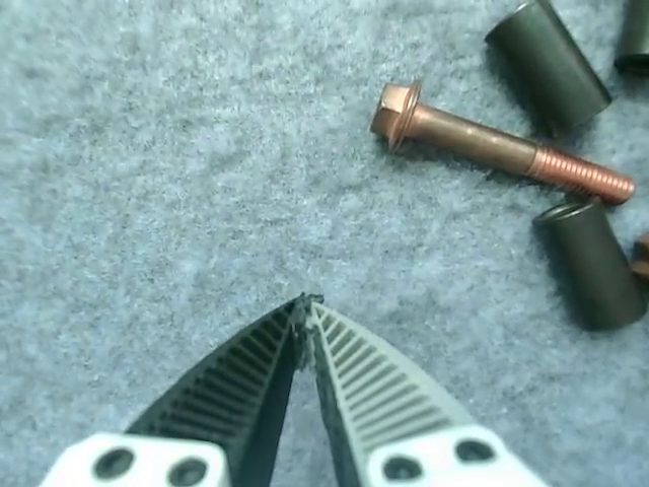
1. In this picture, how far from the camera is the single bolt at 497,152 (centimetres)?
13.2 cm.
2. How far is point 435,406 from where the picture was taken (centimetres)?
8.7 cm.
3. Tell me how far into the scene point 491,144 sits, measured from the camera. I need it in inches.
5.2 in.
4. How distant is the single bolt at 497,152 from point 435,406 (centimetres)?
7.8 cm.
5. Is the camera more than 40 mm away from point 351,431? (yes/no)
Yes.
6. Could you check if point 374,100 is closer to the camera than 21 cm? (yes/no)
Yes.
